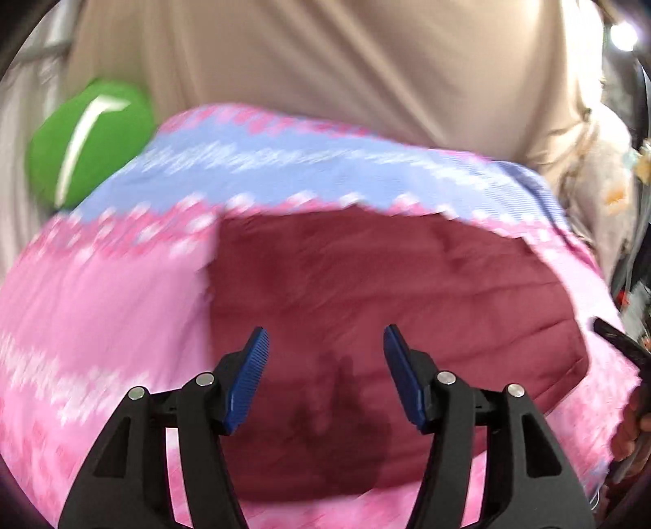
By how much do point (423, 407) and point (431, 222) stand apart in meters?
0.279

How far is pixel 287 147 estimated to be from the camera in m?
0.517

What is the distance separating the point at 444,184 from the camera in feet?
1.705

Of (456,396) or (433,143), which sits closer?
(456,396)

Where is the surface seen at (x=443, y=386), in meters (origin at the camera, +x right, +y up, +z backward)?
(0.038, -0.039, -0.069)

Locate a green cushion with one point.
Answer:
(86, 143)

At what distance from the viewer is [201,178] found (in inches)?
16.03

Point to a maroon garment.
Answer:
(366, 309)

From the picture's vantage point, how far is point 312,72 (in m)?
0.424

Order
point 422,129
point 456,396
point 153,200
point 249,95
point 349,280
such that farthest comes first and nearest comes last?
point 422,129 → point 249,95 → point 153,200 → point 349,280 → point 456,396

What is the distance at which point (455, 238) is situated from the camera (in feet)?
0.940

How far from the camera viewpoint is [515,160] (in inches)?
23.85

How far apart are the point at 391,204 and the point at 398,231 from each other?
0.186 metres

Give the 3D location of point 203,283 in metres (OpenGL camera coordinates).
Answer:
(-0.147, -0.020, -0.272)

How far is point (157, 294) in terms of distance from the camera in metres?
0.247

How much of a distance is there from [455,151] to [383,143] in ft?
0.763

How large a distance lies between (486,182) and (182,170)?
749 mm

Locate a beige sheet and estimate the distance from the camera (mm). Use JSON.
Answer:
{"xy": [326, 61], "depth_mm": 403}

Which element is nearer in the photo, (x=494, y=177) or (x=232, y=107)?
(x=232, y=107)

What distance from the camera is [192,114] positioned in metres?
0.433
